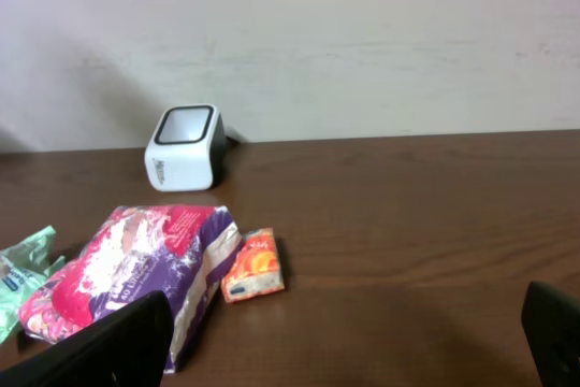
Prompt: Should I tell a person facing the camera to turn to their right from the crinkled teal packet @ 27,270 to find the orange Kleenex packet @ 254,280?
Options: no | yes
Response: no

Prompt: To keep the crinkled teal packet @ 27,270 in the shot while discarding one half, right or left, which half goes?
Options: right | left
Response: right

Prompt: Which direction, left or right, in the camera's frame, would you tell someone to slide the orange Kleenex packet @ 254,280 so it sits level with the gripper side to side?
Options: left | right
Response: right

